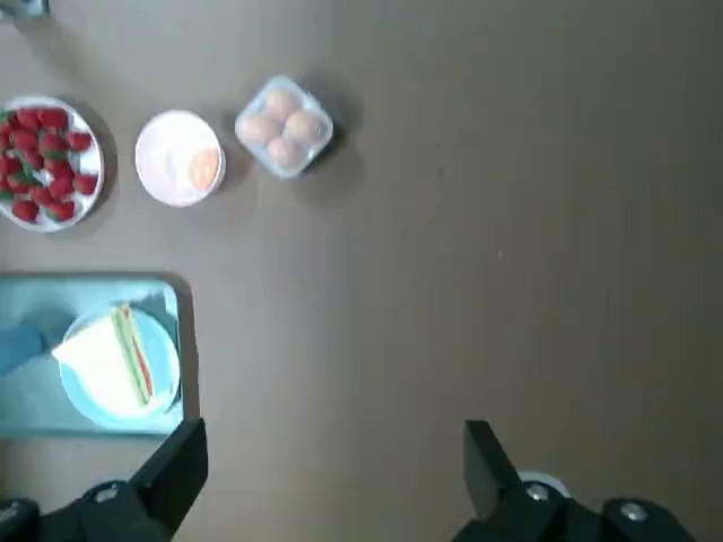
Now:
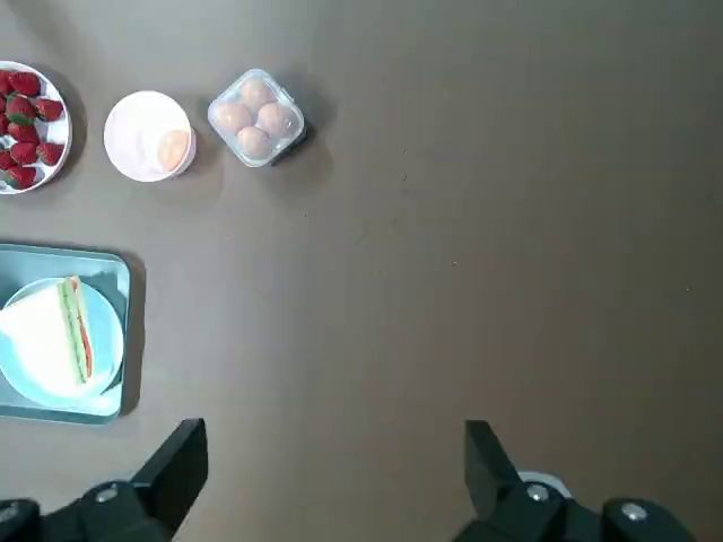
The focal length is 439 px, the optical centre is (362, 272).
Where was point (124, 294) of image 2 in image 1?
[174, 315]
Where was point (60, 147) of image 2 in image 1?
[94, 178]
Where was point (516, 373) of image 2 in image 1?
[573, 360]
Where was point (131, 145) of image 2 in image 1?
[162, 167]
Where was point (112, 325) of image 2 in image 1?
[166, 347]
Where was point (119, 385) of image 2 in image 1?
[179, 404]
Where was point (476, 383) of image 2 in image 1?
[532, 374]
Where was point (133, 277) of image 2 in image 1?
[180, 298]
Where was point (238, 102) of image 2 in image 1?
[265, 112]
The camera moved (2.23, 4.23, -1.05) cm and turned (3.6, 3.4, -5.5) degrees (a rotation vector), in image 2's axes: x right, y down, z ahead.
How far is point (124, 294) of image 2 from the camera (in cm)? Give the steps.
Match in image 1: (174, 315)
Lens distortion: small
Without the rotation = (174, 315) rotated by (-3.6, -3.4, 5.5) degrees = (136, 324)
Disparity in y = 324 - 294 = 30 px
Pixels from centre = 324 - 272 = 52 px
Depth = (focal length * move down - pixels from centre * move ahead) / disparity = (439 * 4.23 - 52 * (-1.05)) / 30 = (1856.97 - (-54.6)) / 30 = 1911.57 / 30 = 63.7 cm
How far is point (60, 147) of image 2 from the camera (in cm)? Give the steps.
Match in image 1: (94, 178)
Lens distortion: small
Without the rotation = (94, 178) rotated by (-3.6, -3.4, 5.5) degrees = (70, 176)
Disparity in y = 176 - 147 = 29 px
Pixels from centre = 176 - 272 = -96 px
Depth = (focal length * move down - pixels from centre * move ahead) / disparity = (439 * 4.23 - (-96) * (-1.05)) / 29 = (1856.97 - 100.8) / 29 = 1756.17 / 29 = 60.6 cm
